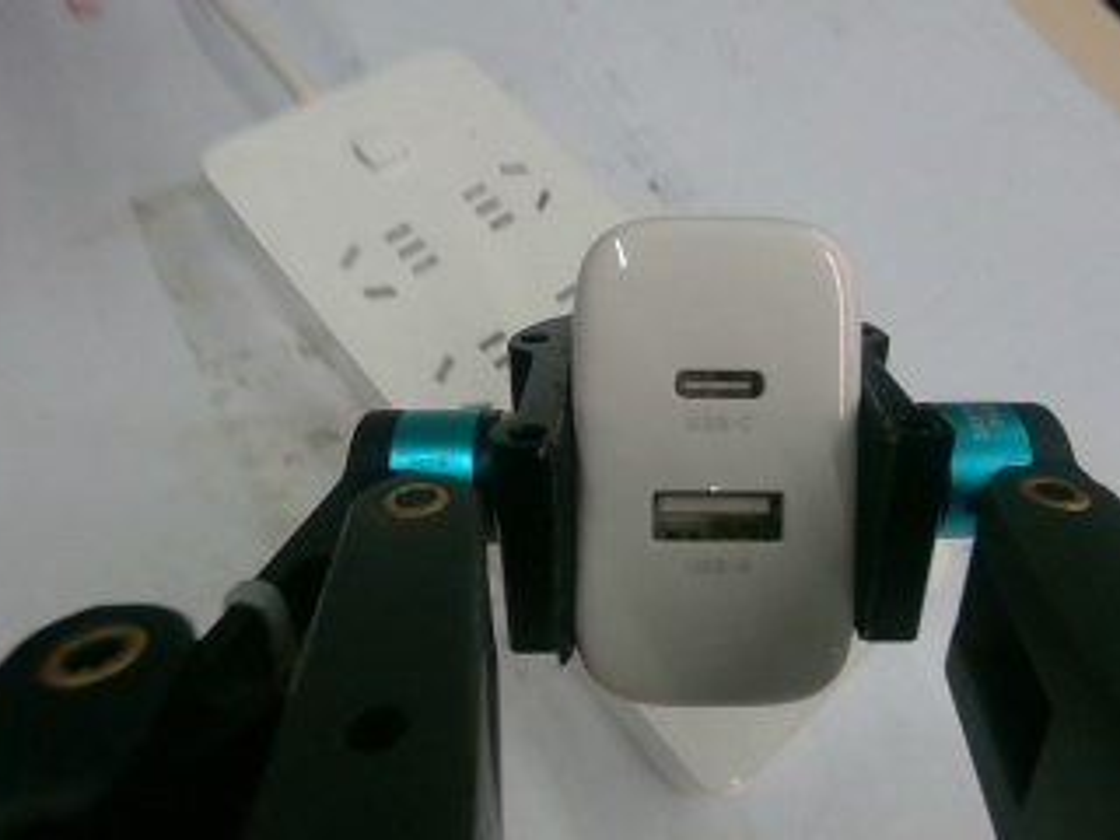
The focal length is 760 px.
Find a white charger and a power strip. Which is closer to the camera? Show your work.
White charger: at (715, 309), depth ≈ 9.5 cm
Power strip: at (421, 215), depth ≈ 21.0 cm
Comparison: 9.5 < 21.0
Closer to the camera: white charger
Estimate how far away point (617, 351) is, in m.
0.095
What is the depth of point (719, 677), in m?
0.097
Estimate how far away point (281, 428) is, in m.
0.209
